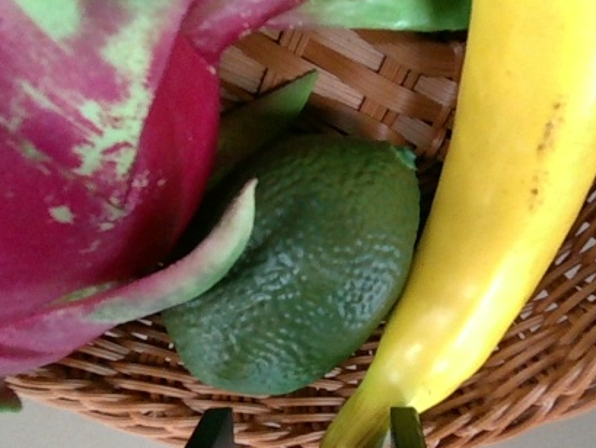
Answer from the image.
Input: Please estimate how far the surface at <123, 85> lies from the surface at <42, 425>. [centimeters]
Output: 24.3cm
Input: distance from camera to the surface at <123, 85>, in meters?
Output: 0.100m
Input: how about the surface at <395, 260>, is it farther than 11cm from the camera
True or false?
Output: true
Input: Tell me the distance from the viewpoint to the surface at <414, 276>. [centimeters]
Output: 15.8cm
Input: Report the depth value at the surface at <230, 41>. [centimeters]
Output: 12.6cm
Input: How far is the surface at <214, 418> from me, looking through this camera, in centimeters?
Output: 15.1cm
